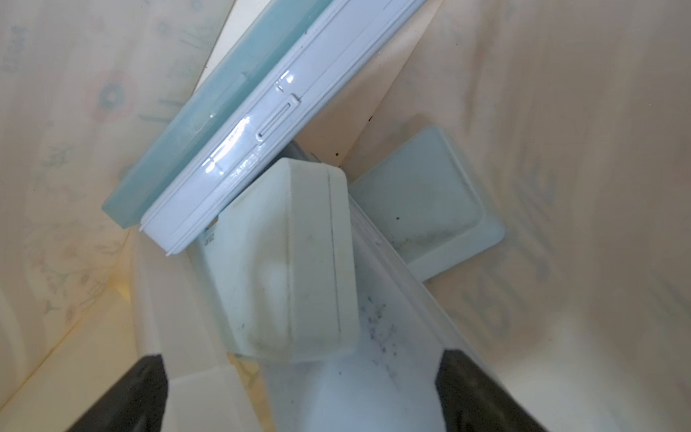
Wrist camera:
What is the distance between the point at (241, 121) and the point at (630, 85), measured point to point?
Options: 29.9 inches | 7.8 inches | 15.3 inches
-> 7.8 inches
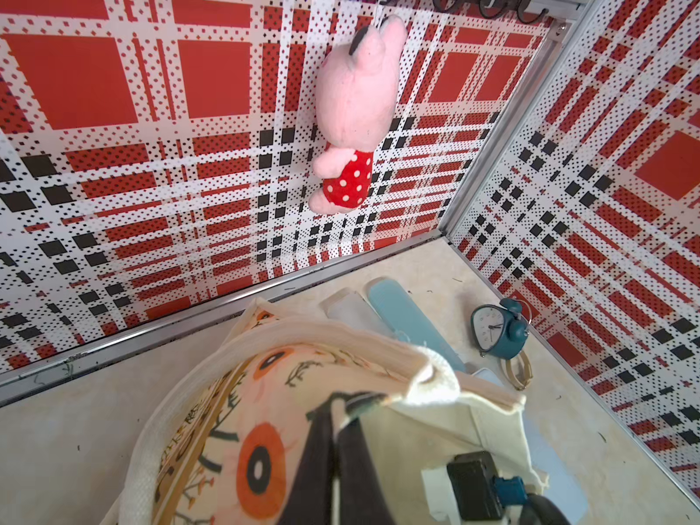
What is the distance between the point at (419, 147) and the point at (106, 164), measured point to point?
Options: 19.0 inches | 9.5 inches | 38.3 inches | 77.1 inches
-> 19.0 inches
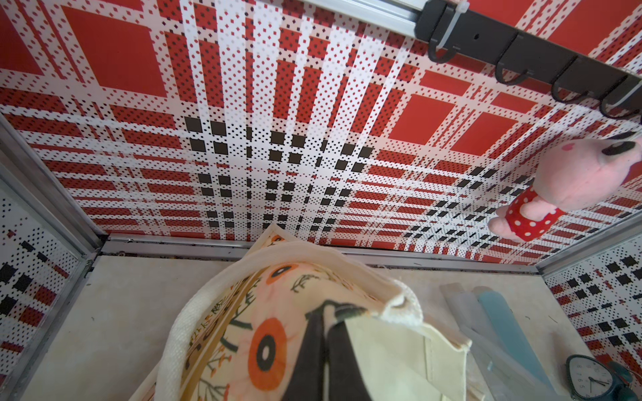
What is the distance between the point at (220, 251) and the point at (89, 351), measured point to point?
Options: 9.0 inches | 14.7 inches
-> 9.0 inches
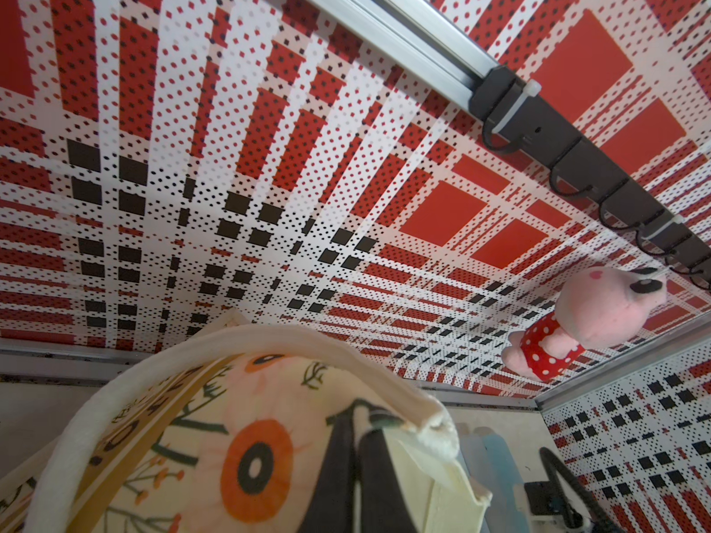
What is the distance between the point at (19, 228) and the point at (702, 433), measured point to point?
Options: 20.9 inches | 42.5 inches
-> 42.5 inches
